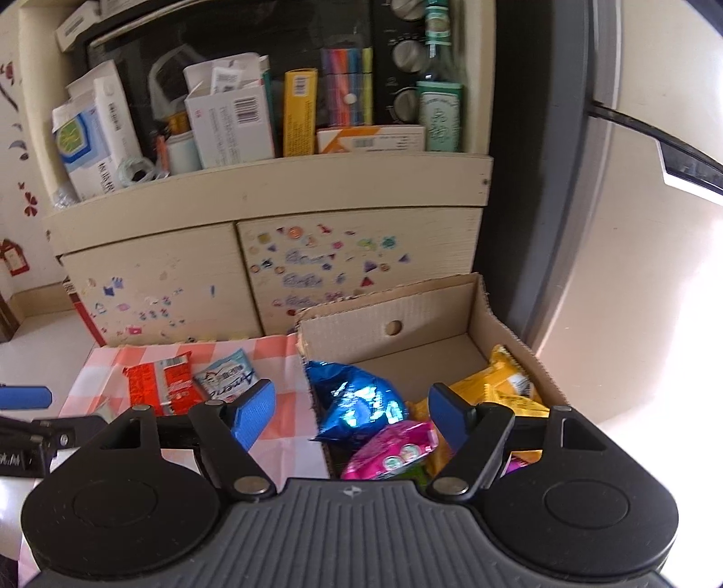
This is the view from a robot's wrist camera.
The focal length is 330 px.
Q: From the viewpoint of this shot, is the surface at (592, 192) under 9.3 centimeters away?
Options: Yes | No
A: No
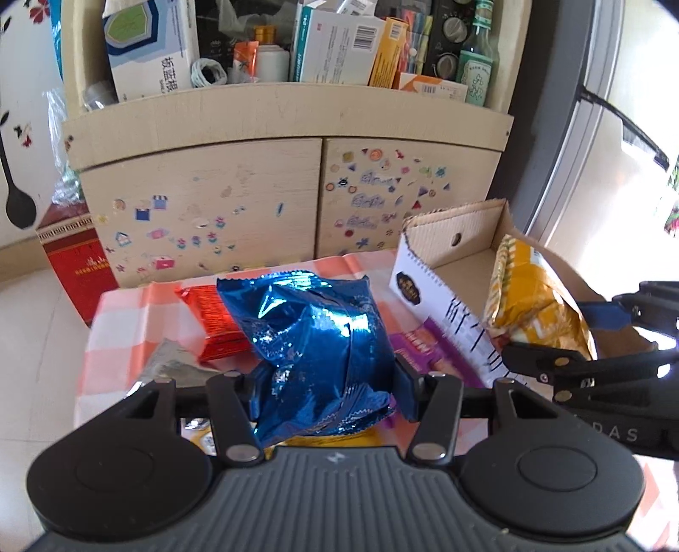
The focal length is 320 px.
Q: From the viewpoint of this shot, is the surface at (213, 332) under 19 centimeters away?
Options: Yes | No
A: No
